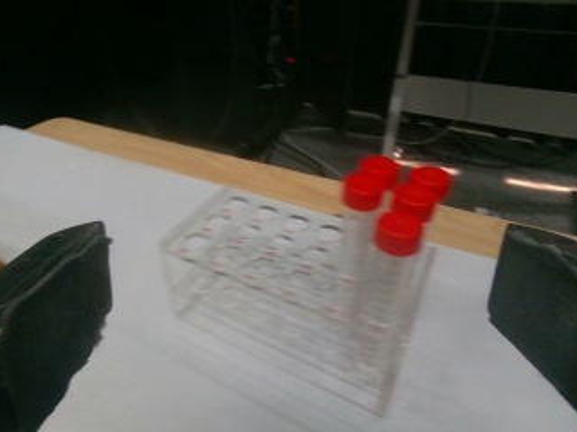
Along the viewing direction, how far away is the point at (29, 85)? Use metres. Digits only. 1.22
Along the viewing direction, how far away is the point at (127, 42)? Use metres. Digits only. 1.45
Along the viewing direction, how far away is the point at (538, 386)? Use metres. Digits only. 0.25
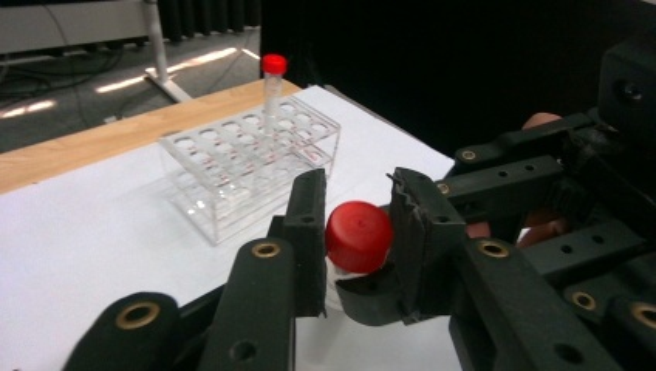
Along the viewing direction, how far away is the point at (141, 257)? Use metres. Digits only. 0.28
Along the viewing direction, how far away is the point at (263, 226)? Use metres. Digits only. 0.33
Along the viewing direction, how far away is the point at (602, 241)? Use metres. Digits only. 0.10
